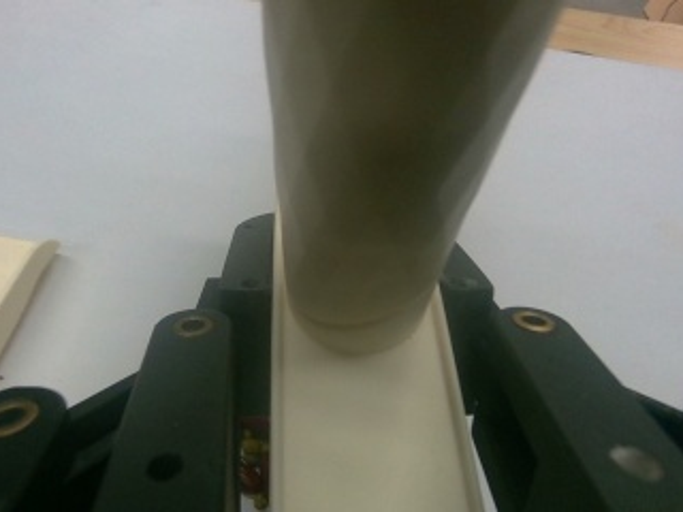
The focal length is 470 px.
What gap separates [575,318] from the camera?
178 mm

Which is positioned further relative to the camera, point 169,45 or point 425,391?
point 169,45

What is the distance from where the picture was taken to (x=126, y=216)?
177 mm

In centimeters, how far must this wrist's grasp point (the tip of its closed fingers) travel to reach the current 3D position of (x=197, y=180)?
10.7

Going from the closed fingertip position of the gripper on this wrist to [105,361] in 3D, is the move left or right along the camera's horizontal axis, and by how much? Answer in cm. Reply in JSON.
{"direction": "left", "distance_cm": 7.5}

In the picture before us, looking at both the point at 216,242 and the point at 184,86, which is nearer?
the point at 216,242

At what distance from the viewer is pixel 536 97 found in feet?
0.84

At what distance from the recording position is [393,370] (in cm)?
7.7

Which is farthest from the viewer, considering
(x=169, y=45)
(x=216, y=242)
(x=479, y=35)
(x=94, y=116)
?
(x=169, y=45)

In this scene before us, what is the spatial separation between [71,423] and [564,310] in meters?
0.17

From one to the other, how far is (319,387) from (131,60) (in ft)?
0.74

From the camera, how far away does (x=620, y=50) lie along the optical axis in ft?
1.10

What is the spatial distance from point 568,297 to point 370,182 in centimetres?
15.5

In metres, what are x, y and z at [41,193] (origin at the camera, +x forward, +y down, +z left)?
(0.177, -0.025, 0.121)

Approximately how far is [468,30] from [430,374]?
0.172 ft

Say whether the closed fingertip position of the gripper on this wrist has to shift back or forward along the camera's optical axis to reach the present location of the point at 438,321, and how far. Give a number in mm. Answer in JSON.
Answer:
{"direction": "back", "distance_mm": 31}

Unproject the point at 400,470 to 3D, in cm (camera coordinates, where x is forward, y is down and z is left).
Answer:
(6.7, 3.1, -0.8)

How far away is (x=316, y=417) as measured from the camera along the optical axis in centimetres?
7.1

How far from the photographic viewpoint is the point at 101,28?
24.6 cm

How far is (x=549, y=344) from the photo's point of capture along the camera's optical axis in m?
0.07

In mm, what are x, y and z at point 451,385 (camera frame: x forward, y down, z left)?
(75, 20, -17)

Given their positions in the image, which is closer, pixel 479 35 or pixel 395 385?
pixel 479 35

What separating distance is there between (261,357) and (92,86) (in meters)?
0.20

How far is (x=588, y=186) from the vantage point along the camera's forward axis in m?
0.22

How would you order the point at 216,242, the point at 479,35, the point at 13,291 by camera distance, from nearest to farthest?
the point at 479,35, the point at 13,291, the point at 216,242

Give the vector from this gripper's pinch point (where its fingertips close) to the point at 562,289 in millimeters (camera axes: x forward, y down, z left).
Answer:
(73, 6, -85)

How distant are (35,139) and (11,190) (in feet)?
0.10
